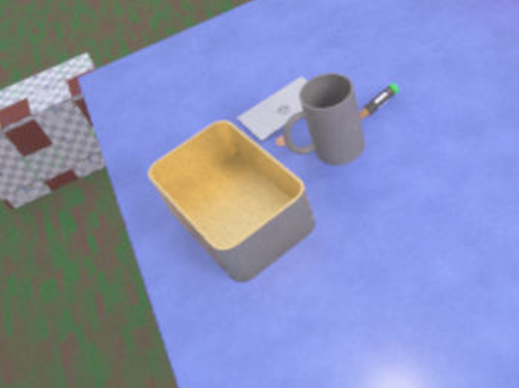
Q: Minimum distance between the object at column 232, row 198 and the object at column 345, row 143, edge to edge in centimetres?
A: 3.2
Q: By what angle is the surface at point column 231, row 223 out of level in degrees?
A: 0
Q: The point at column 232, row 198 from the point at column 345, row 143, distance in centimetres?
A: 16.8
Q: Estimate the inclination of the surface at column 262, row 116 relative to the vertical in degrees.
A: 90
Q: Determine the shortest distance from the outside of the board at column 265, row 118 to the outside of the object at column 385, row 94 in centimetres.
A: 6.4
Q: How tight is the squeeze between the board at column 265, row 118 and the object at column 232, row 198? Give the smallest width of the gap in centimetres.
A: 3.3
